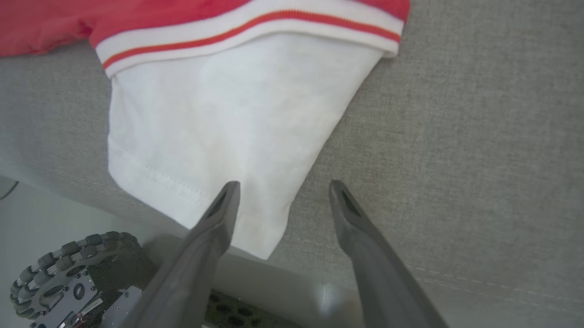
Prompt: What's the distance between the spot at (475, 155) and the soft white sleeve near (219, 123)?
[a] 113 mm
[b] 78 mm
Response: [a] 113 mm

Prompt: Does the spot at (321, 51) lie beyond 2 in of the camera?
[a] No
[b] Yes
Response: [b] Yes

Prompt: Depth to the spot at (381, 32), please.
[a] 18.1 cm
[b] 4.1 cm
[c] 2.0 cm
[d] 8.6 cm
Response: [d] 8.6 cm

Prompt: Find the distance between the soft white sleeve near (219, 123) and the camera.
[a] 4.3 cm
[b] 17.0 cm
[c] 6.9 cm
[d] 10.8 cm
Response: [d] 10.8 cm

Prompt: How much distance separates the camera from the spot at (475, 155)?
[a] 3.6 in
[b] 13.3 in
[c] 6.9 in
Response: [a] 3.6 in

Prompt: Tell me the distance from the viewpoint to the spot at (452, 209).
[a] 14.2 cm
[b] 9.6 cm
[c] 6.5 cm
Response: [b] 9.6 cm

